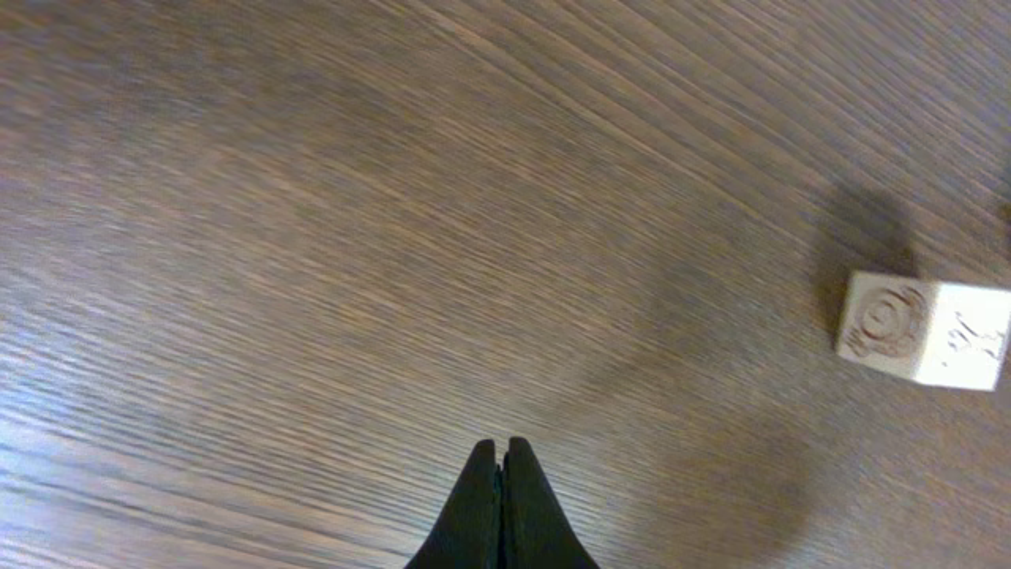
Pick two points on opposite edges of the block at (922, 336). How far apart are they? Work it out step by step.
True size ~ 3.0 cm
Edge pixels: (917, 382), (930, 282)
Size in the image = sqrt((930 - 917)**2 + (382 - 282)**2) = 101 px
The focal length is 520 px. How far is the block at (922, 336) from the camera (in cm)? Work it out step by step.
Depth = focal length * true size / size in the image = 520 * 3.0 / 101 = 15.4 cm
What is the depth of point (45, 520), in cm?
14.1
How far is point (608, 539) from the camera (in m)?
0.174
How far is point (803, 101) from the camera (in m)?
0.165
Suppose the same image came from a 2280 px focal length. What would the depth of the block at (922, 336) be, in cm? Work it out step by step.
Depth = focal length * true size / size in the image = 2280 * 3.0 / 101 = 67.7 cm
